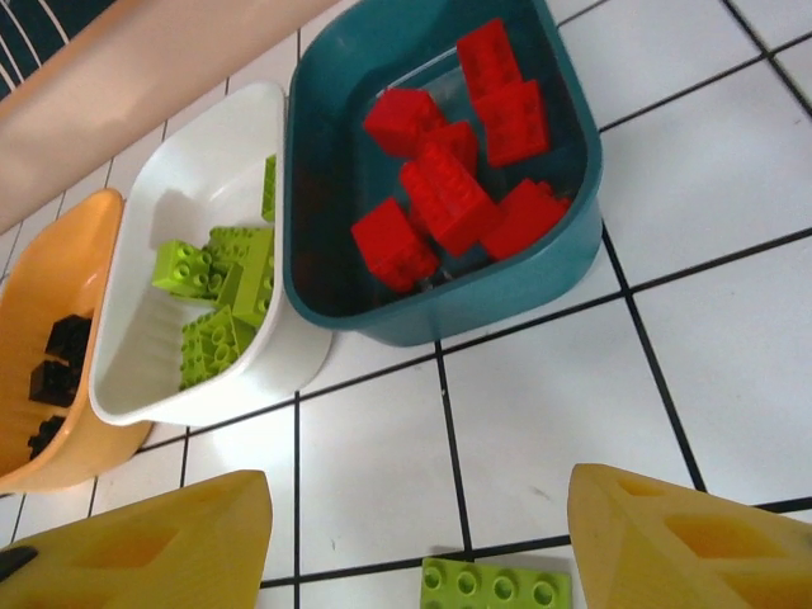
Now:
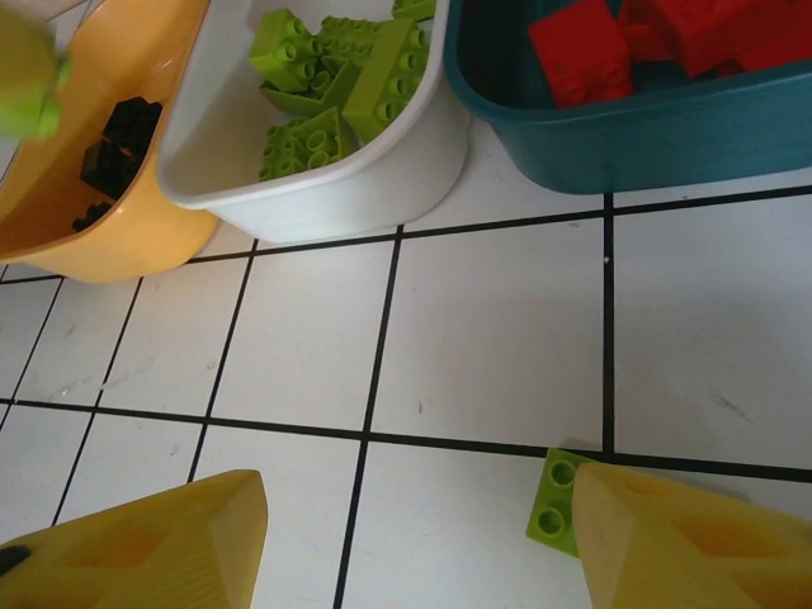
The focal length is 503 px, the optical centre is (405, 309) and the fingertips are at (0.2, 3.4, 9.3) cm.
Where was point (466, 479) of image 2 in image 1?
[374, 598]
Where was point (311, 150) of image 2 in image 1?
[215, 344]
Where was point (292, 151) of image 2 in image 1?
[201, 347]
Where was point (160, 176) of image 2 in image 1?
[94, 402]
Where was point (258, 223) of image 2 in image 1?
[182, 419]
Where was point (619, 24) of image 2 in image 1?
[409, 218]
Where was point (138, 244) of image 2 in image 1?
[87, 455]
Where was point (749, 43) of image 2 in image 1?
[485, 230]
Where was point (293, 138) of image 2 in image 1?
[201, 336]
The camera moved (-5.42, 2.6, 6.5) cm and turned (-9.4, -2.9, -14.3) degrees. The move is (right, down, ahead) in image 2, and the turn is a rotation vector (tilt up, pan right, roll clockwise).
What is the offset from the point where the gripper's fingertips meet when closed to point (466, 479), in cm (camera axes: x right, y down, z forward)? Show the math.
Match in image 1: (374, 598)
Lens distortion: small
Corrected for the turn = (374, 598) rotated by (9.4, 2.9, 14.3) degrees = (345, 485)
Disparity in x = 345 - 466 = -121 px
Pixels from centre = 345 - 405 = -60 px
Depth = (focal length · move right - pixels from centre · move ahead) / disparity = (503 · (-5.42) - (-60) · 6.5) / (-121) = (-2726.26 - (-390)) / (-121) = -2336.26 / (-121) = 19.3 cm
Right of the camera = (x - centre x) · depth / focal length = (466 - 405) · 19.3 / 503 = 2.3 cm
Down from the camera = (y - centre y) · depth / focal length = (479 - 309) · 19.3 / 503 = 6.5 cm
From the fingertips = (right, down, depth) - fingertips = (2.3, 6.5, 19.3) - (0.2, 3.4, 9.3) = (2.1, 3.1, 10.0) cm
Would the fingertips close on that exact spot? no
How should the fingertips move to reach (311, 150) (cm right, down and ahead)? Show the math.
Match in image 1: (215, 344)
Lens distortion: small
Corrected for the turn = (215, 344) rotated by (9.4, 2.9, 14.3) degrees = (249, 218)
Disparity in y = 218 - 150 = 68 px
Pixels from centre = 218 - 309 = -91 px
Depth = (focal length · move down - pixels from centre · move ahead) / disparity = (503 · 2.6 - (-91) · 6.5) / 68 = (1307.8 - (-591.5)) / 68 = 1899.3 / 68 = 27.9 cm
Right of the camera = (x - centre x) · depth / focal length = (311 - 405) · 27.9 / 503 = -5.2 cm
Down from the camera = (y - centre y) · depth / focal length = (150 - 309) · 27.9 / 503 = -8.8 cm
From the fingertips = (right, down, depth) - fingertips = (-5.2, -8.8, 27.9) - (0.2, 3.4, 9.3) = (-5.4, -12.2, 18.6) cm
Would the fingertips close on that exact spot? no
